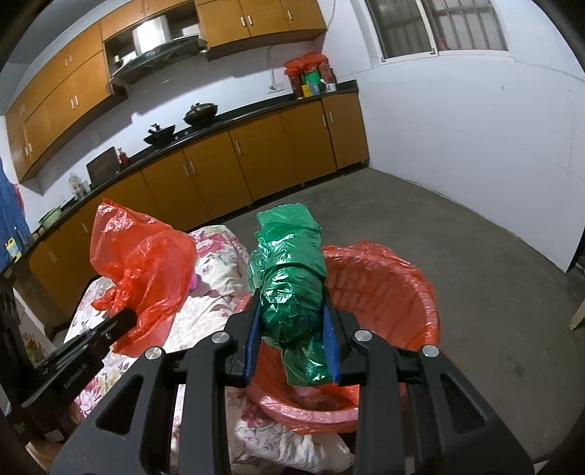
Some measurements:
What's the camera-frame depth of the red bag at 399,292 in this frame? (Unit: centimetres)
31.3

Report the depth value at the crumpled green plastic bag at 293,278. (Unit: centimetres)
10.1

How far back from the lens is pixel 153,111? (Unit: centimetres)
163.2

